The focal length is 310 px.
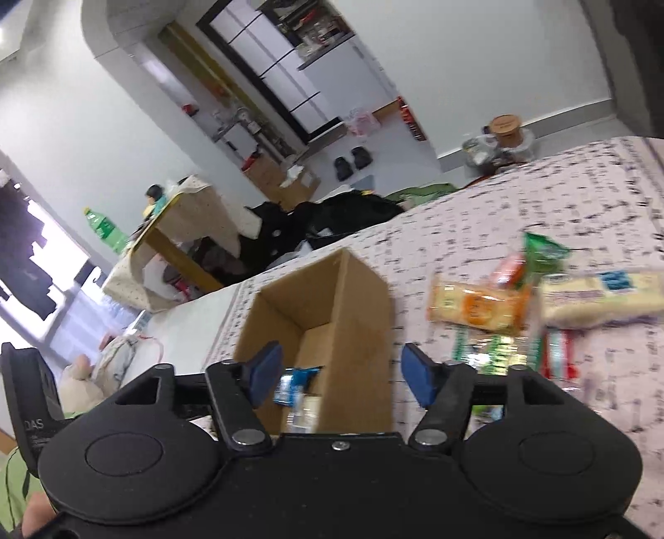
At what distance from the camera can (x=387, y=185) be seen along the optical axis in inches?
61.10

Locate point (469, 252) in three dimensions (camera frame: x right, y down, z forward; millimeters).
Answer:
(146, -24, 330)

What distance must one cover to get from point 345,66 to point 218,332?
2.247 meters

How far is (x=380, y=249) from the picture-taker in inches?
17.69

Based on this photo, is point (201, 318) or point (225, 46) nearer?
point (201, 318)

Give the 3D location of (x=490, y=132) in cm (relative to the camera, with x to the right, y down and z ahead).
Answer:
(61.8, -58.0, 107.9)

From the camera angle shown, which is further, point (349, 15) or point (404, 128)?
point (404, 128)

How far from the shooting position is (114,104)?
1231 mm

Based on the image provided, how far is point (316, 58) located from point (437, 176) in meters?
1.549

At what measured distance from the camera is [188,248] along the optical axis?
1.466m

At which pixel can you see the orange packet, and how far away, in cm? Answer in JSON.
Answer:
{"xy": [477, 309], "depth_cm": 25.5}

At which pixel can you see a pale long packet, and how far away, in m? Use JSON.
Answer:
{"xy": [602, 297], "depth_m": 0.167}

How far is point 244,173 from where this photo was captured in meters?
1.897

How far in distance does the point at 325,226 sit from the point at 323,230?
0.82 inches

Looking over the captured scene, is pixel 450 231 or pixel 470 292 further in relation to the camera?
pixel 450 231

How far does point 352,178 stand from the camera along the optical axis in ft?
6.105

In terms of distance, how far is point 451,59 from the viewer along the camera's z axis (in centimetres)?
93.6

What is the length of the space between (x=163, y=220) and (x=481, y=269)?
1.423 m

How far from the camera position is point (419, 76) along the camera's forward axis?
103.2cm
